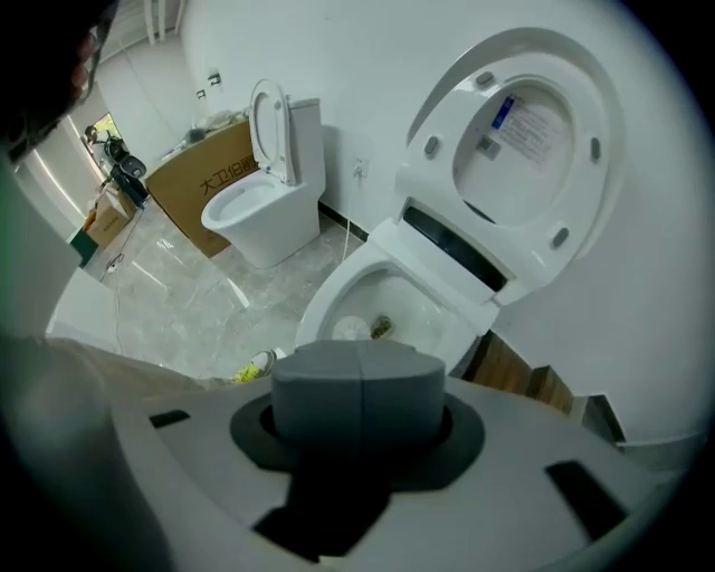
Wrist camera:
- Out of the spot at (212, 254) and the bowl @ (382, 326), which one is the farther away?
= spot at (212, 254)
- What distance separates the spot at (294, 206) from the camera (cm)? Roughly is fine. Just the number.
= 69
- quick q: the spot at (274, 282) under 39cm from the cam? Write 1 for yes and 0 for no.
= 0
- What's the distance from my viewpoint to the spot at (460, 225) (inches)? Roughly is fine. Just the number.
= 12
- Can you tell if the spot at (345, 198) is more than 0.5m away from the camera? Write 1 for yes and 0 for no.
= 1
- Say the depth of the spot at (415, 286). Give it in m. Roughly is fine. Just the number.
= 0.51
